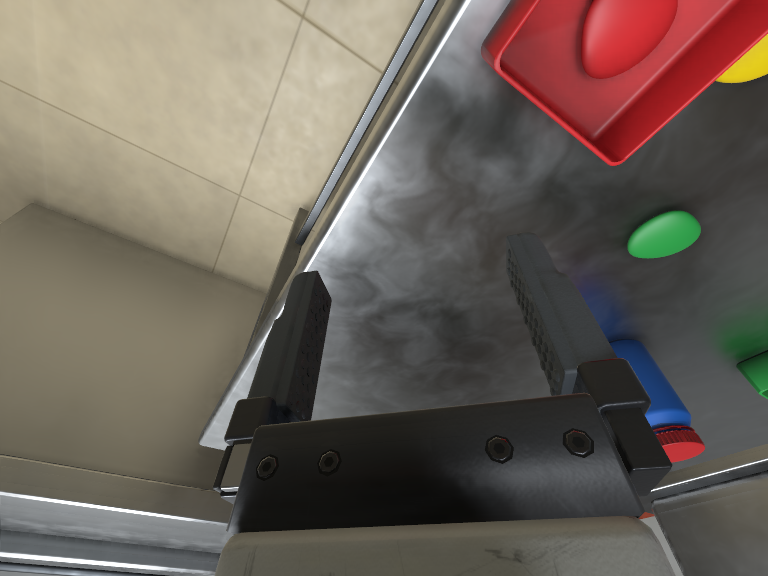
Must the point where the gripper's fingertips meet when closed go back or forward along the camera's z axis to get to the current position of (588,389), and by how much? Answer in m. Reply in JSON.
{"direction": "back", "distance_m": 0.056}

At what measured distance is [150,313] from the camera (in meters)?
1.245

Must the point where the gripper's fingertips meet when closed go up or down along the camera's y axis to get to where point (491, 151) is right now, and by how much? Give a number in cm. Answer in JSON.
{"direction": "up", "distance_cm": 10.4}

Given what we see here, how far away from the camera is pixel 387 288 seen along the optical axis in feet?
1.265

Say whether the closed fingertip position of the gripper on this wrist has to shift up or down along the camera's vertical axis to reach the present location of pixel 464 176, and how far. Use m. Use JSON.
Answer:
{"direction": "up", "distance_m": 0.089}

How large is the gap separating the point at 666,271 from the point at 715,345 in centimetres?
18.5

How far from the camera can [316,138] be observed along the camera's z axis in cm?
110.4

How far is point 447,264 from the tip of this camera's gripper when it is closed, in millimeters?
238

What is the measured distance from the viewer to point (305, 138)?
1.104 m

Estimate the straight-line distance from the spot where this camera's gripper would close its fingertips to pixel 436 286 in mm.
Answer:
258

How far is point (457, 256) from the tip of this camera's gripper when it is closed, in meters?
0.234

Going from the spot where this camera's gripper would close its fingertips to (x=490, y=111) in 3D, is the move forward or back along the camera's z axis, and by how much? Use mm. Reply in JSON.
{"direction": "forward", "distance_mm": 128}

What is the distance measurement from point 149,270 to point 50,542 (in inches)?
35.24

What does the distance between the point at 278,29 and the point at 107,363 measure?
43.53 inches

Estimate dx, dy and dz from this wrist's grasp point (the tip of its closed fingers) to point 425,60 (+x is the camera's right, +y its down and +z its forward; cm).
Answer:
(1.8, -15.1, 10.8)

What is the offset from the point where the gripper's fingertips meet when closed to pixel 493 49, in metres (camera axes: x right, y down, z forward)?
(0.055, -0.135, 0.074)

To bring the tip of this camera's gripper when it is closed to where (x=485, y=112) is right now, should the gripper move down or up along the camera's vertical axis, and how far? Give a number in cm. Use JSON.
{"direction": "up", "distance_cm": 12.5}

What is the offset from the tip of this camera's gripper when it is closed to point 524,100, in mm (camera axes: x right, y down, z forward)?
(93, -131, 123)

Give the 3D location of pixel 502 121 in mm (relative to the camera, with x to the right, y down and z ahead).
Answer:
(91, -127, 263)

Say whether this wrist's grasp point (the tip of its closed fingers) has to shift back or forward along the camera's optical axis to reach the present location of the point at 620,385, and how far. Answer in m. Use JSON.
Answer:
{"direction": "back", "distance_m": 0.058}
